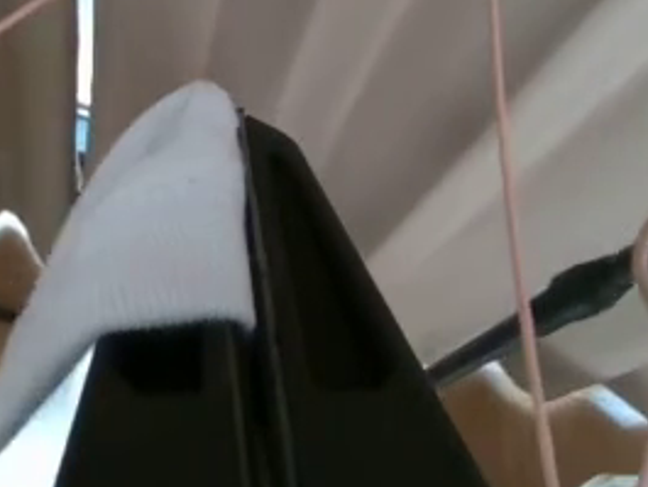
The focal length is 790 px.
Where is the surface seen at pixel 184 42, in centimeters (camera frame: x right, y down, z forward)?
(-13.5, -19.7, 75.9)

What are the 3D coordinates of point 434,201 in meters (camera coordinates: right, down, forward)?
(0.115, -0.047, 0.895)

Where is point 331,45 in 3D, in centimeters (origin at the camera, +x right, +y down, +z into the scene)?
(0.6, -17.7, 71.1)

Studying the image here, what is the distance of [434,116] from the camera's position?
798 mm

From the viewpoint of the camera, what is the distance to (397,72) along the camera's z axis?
790 millimetres

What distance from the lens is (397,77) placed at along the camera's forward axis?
2.606 ft

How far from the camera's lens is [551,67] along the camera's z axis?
65.6cm

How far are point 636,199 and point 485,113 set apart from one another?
209 millimetres

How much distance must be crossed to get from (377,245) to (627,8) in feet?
1.579

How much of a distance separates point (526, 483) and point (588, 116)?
0.748 meters

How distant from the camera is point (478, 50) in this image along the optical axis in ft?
2.297

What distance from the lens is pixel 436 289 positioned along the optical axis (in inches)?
48.05

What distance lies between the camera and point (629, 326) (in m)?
1.146

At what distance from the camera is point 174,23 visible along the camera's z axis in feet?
2.375

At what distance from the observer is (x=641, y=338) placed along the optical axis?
1154 millimetres

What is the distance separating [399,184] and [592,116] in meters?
0.202
